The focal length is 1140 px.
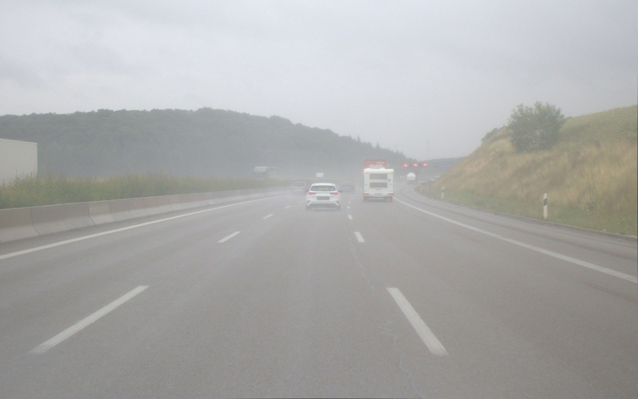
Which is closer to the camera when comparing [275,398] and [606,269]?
[275,398]

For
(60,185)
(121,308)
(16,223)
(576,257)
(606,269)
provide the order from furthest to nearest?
(60,185), (16,223), (576,257), (606,269), (121,308)

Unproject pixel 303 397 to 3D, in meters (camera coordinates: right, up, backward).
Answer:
(-0.09, -1.39, -7.91)

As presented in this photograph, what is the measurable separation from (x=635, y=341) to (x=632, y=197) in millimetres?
35611

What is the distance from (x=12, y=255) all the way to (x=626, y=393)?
54.4ft

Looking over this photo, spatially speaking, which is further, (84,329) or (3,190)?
(3,190)

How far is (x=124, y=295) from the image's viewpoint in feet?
49.2

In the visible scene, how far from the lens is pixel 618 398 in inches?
317

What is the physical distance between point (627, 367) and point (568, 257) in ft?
45.3

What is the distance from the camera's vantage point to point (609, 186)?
5142 cm

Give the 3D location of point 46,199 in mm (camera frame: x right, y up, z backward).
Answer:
(-7377, -95, -31007)

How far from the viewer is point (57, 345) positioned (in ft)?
34.3

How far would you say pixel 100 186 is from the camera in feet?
131

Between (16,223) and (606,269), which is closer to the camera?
(606,269)

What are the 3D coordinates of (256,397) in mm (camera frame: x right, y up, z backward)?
(-428, -1417, -8031)

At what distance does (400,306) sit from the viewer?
1386cm

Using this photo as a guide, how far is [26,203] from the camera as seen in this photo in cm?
2965

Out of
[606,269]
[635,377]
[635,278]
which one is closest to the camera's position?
[635,377]

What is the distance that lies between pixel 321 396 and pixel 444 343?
9.28 feet

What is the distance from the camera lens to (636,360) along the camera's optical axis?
9.78 meters

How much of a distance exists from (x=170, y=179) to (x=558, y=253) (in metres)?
34.4

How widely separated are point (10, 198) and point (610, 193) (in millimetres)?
28518

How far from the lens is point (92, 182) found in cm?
3929
